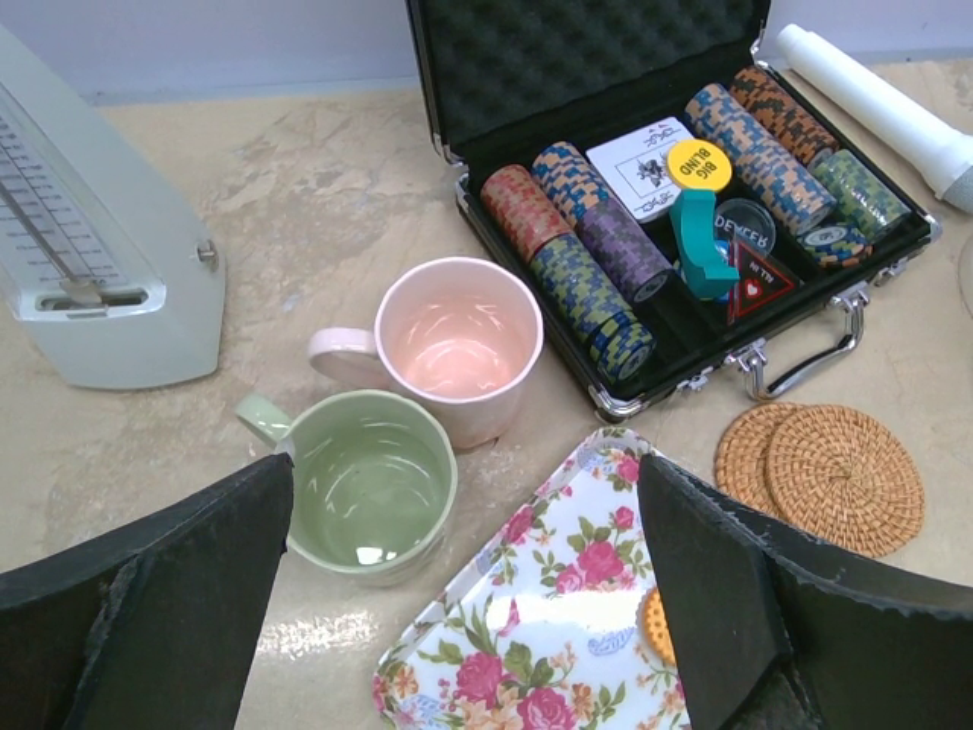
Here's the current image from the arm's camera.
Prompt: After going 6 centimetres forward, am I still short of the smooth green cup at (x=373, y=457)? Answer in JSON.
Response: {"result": true}

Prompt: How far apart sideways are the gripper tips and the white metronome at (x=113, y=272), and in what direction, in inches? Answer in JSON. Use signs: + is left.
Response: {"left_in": 7.7}

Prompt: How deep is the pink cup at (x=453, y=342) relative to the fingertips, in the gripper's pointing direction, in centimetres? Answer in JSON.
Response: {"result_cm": 19.2}

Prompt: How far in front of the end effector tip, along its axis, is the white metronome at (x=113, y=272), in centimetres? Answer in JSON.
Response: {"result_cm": 16.8}

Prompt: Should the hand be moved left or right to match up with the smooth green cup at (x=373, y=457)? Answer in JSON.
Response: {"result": "left"}

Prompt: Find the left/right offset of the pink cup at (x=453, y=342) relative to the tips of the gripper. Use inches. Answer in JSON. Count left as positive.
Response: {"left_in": 0.7}

